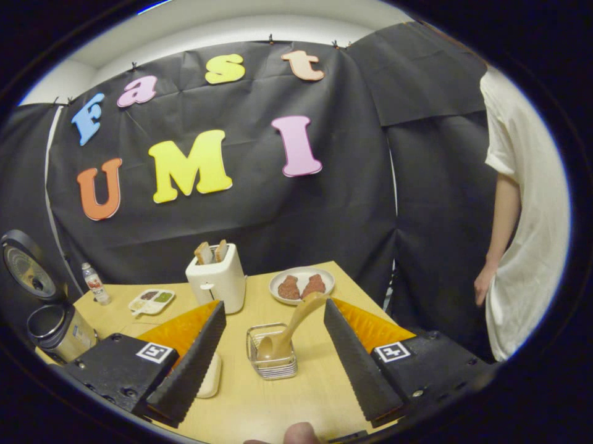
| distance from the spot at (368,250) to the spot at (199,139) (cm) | 95.5 |
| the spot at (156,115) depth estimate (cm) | 59.9 |
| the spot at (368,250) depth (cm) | 90.5 |
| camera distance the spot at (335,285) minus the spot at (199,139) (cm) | -12.9 |
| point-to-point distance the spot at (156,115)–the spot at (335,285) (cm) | 107.3 |
